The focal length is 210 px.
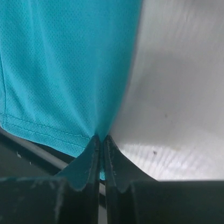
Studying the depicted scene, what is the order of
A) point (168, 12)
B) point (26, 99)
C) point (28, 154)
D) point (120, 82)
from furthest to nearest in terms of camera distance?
1. point (28, 154)
2. point (26, 99)
3. point (120, 82)
4. point (168, 12)

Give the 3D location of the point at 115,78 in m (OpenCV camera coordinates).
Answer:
(0.002, -0.020, 0.125)

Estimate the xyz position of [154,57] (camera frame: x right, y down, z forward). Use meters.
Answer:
(0.023, -0.029, 0.114)

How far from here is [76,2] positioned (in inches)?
4.49

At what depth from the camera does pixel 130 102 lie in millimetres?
132

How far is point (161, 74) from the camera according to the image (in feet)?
0.383

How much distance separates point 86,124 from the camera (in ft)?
0.480

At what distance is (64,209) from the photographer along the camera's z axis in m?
0.034

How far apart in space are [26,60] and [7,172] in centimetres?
14.3

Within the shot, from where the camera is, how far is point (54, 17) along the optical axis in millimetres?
121

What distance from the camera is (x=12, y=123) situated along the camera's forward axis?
0.555 ft

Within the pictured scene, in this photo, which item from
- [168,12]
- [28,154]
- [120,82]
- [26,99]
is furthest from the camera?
[28,154]

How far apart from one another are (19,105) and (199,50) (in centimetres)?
13.0

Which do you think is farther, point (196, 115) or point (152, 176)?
point (152, 176)

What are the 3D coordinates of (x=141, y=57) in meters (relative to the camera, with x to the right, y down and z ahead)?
(0.016, -0.030, 0.117)

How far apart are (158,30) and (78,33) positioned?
0.149ft

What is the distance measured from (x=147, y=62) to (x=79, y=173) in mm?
70

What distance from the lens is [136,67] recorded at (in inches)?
4.75

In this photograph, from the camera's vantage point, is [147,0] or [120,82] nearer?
[147,0]

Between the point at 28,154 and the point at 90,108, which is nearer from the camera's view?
the point at 90,108

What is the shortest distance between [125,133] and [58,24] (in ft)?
0.264

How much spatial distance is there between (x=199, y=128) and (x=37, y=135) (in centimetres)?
11.8

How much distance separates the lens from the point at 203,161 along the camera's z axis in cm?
13.0
